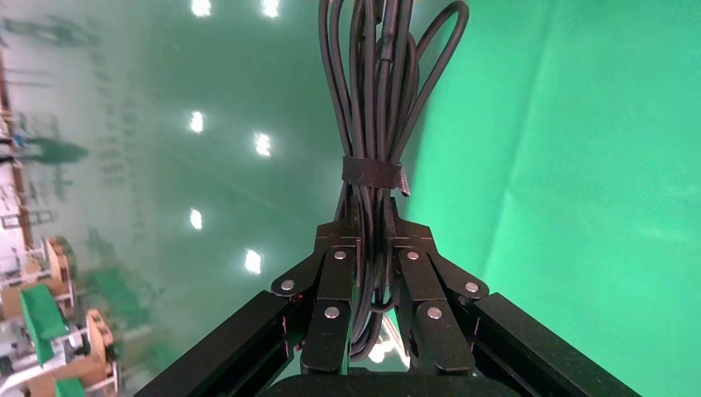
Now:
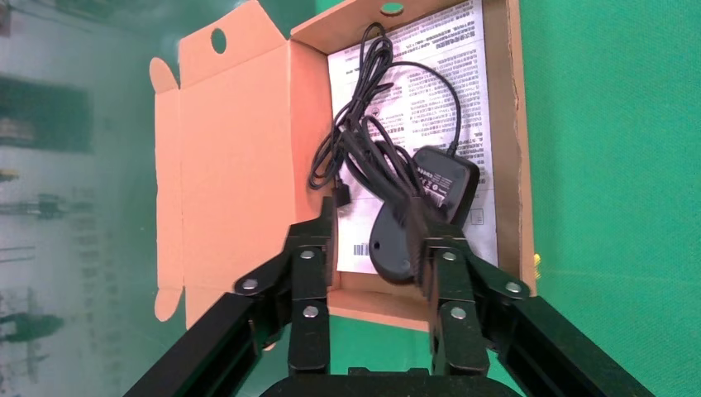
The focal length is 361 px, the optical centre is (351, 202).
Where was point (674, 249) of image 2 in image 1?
out of view
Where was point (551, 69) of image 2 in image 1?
out of view
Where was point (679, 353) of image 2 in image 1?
out of view
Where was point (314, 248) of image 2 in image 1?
on the gripper
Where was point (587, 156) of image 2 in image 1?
out of view
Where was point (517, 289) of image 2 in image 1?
on the gripper
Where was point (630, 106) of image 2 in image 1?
out of view
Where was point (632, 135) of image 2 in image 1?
out of view
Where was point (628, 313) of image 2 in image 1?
out of view
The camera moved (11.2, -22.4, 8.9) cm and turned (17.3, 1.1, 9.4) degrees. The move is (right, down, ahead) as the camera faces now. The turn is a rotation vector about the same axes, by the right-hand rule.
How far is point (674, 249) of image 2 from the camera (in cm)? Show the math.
Match in image 1: out of view, so can't triangulate
Depth by eye ≈ 18.7 cm
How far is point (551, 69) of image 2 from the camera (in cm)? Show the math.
Match in image 1: out of view, so can't triangulate
Depth by eye ≈ 21.7 cm
